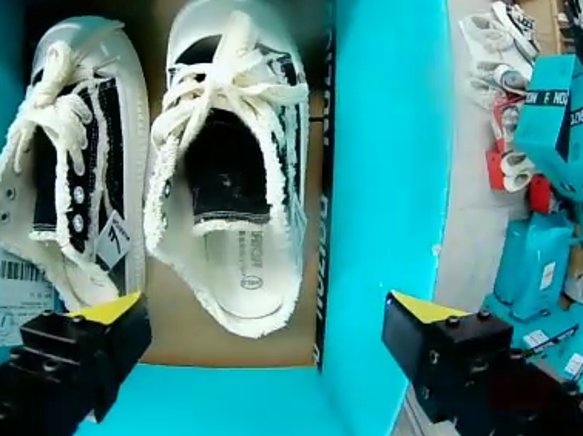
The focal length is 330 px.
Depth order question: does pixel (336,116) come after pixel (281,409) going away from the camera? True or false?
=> False
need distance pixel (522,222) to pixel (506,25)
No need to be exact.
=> 31 in
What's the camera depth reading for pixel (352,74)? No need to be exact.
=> 7 in
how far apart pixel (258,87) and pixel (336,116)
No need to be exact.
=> 3 in
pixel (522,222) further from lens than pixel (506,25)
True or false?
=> True
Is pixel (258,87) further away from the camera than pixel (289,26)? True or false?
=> False
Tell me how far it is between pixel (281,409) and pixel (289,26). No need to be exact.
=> 13 in
